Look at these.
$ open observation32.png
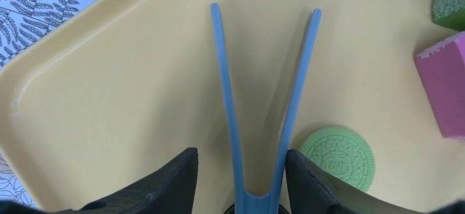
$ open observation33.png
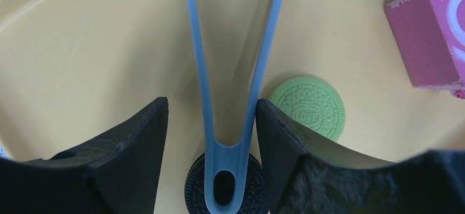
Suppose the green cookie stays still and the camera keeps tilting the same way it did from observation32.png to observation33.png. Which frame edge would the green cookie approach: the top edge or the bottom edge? the top edge
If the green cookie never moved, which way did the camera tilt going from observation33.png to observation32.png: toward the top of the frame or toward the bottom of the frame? toward the top of the frame
